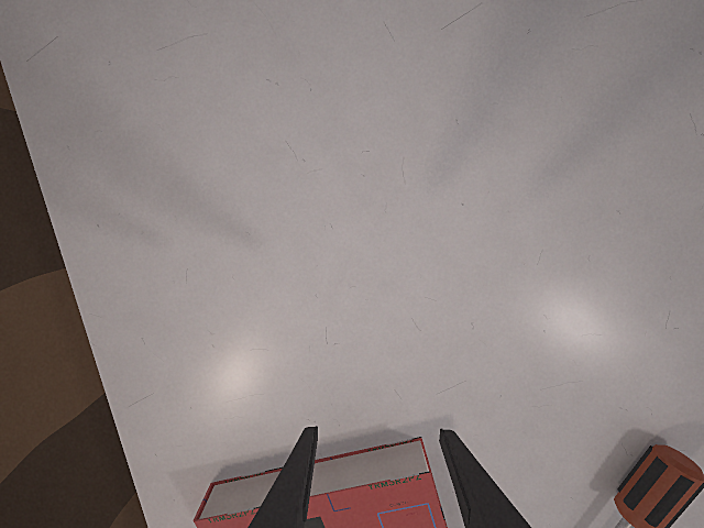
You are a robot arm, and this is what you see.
Q1. lateral delta fingertips to the screwdriver
A rough figure will do. Reply in plain English.
A1. The left/right displacement of the screwdriver relative to the tool tip is 18 centimeters to the right.

Q2. Is the point at (x=436, y=139) less than 23 centimeters from where the fingers end?
A2. yes

Q3. The point at (x=329, y=179) — how much sideways and how much up or down to line up? A rough figure will do. Reply in plain English.
A3. The in-plane displacement between the gripper axis and the point at (x=329, y=179) amounts to 2 centimeters to the left and 8 centimeters up.

Q4. What is the lateral distance, with direction, from the gripper tips to the point at (x=444, y=373)? A rough figure will do. Reply in plain English.
A4. The TCP must translate sideways to align with the point at (x=444, y=373), by 5 centimeters to the right.

